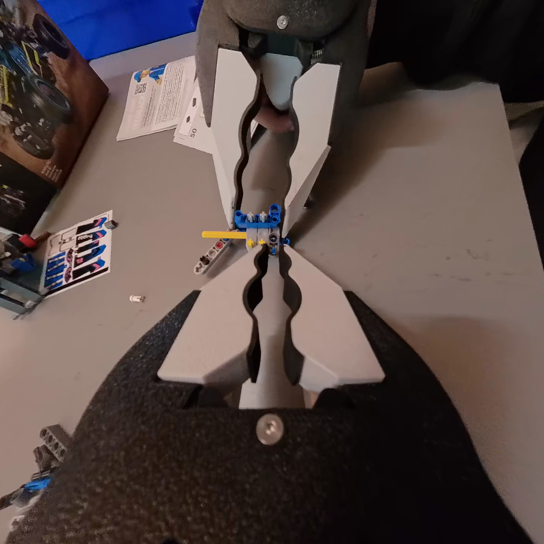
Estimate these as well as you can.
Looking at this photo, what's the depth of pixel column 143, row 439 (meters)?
It's roughly 0.048 m from the lens.
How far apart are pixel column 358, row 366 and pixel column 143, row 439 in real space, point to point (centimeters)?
Just about 5.6 cm.
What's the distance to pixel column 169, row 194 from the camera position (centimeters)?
Estimated at 23.6 cm.
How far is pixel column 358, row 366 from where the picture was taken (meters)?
It's 0.067 m away.
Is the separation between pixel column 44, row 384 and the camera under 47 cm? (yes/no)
yes
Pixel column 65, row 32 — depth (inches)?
15.0 in from the camera.
